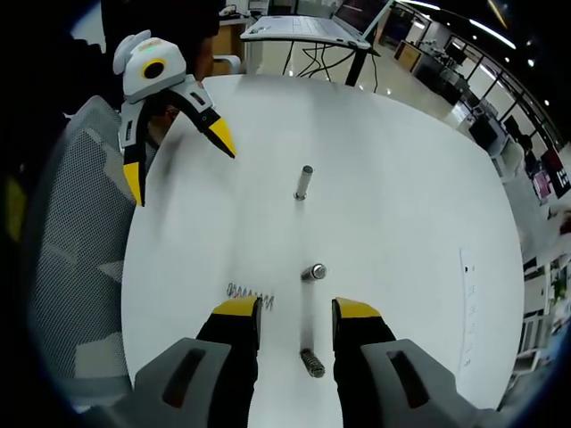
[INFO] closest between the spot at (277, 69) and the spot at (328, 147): The spot at (328, 147).
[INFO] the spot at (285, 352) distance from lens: 18 cm.
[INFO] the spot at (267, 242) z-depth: 22 cm.
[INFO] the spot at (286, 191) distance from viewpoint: 25 cm.
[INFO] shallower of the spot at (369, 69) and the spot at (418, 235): The spot at (418, 235).
